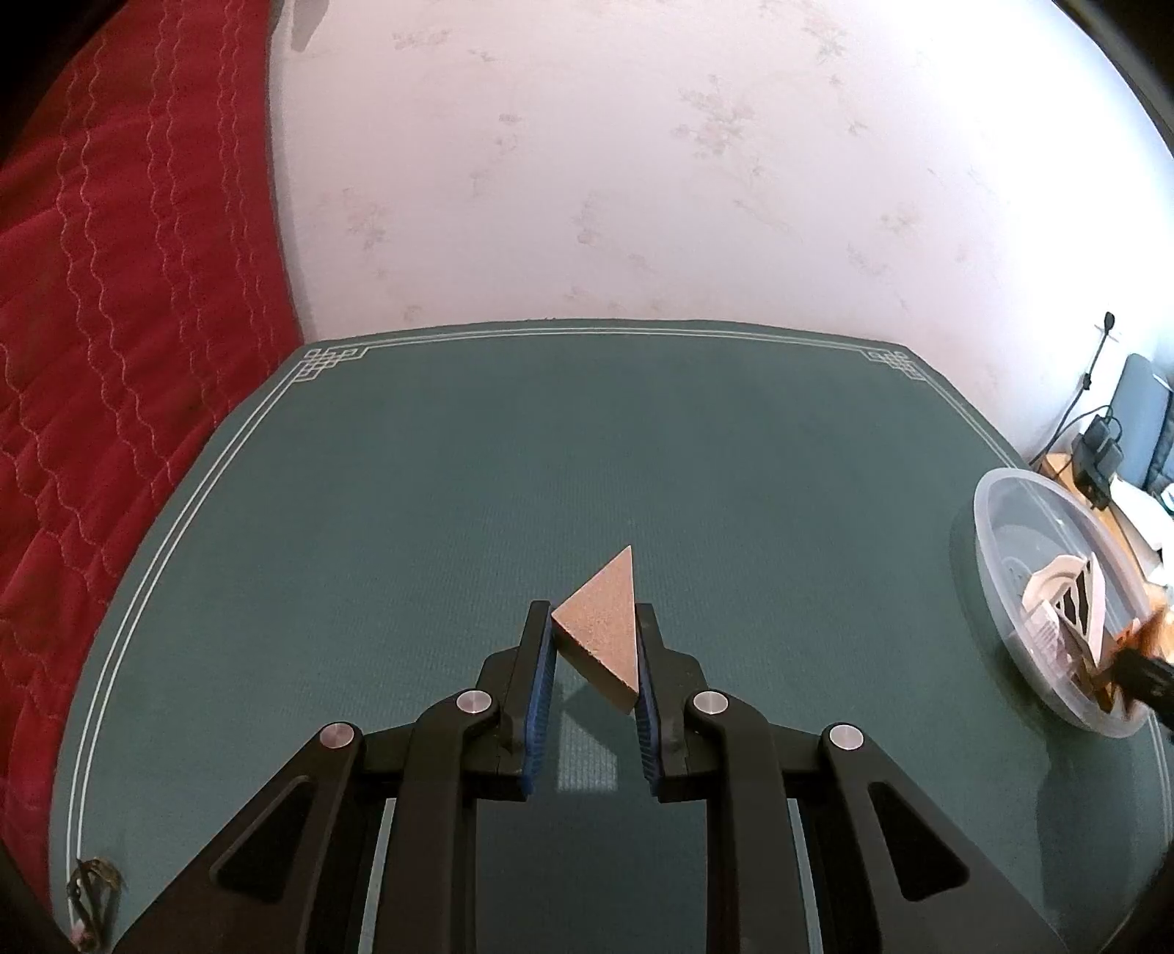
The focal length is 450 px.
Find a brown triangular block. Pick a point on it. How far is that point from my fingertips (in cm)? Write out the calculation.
Where the fingertips would meet: pixel (586, 615), depth ≈ 13.1 cm
Brown triangular block: pixel (604, 624), depth ≈ 10.3 cm
Forward = object depth − fingertip depth = 10.3 − 13.1 = -2.8 cm
Right of the fingertips ≈ 0.4 cm
Down from the fingertips ≈ -0.5 cm
Straight-line distance = √(forward² + right² + down²) = √((-2.8)² + 0.4² + (-0.5)²) = 2.9 cm
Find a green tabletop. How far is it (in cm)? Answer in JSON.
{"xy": [441, 470], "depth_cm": 27.4}
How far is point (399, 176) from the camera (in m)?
0.375
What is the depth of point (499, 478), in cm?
27.0
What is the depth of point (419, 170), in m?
0.374
